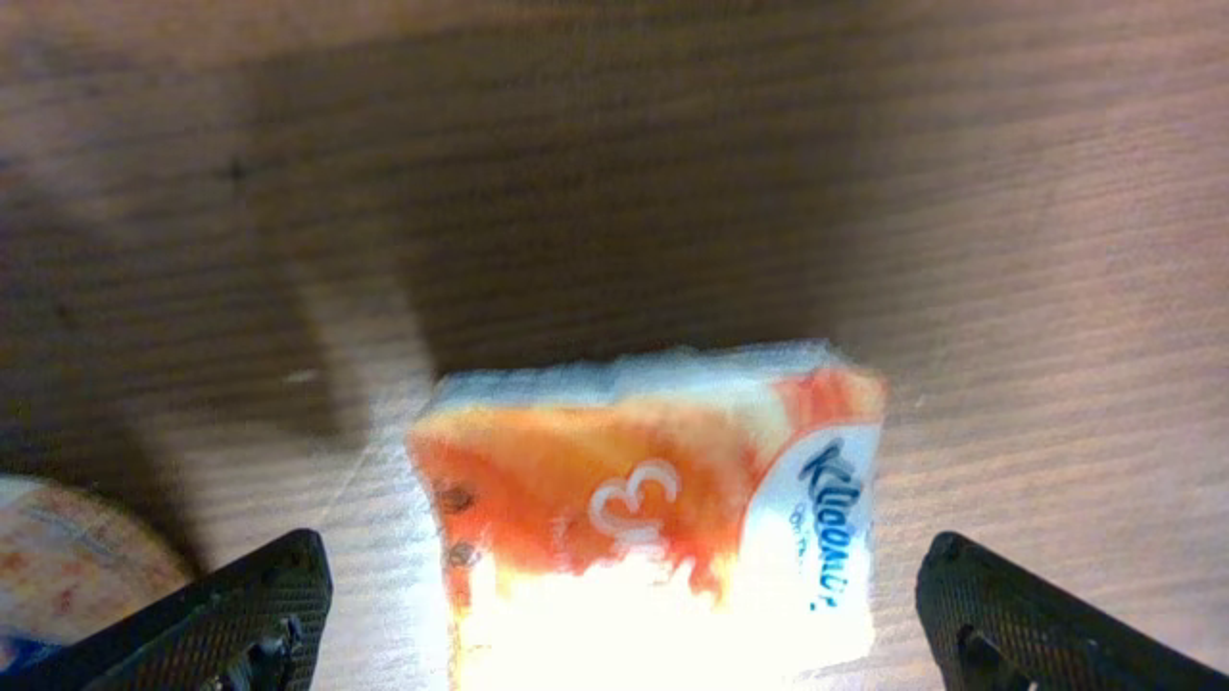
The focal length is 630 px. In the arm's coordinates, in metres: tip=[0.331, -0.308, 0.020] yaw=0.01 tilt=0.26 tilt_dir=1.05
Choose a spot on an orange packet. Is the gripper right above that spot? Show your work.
Orange packet: pixel (646, 480)
Where the gripper would land: (613, 566)
Offset right in the picture ≈ 0.004 m
Offset up in the picture ≈ 0.016 m
Picture right, in the arm's axes = (cos(yaw), sin(yaw)) = (cos(0.01), sin(0.01)) = (1.000, 0.010)
Picture up, in the arm's axes = (-sin(yaw), cos(yaw)) = (-0.010, 1.000)
Move = offset right × picture right + offset up × picture up = 0.004 × (1.000, 0.010) + 0.016 × (-0.010, 1.000) = (0.004, 0.016) m
New position = tip + move = (0.331, -0.308) + (0.004, 0.016) = (0.335, -0.292) m
Length of the move = √(0.004² + 0.016²) = 0.016 m
Lined up (within 0.02 m)? 0.016 < 0.02, so yes
